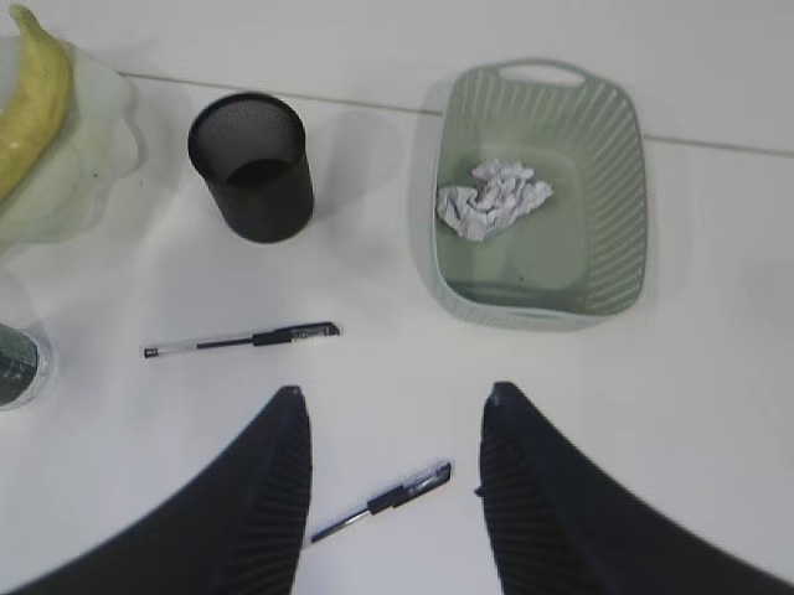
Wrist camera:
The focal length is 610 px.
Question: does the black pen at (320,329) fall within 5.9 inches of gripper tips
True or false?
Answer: False

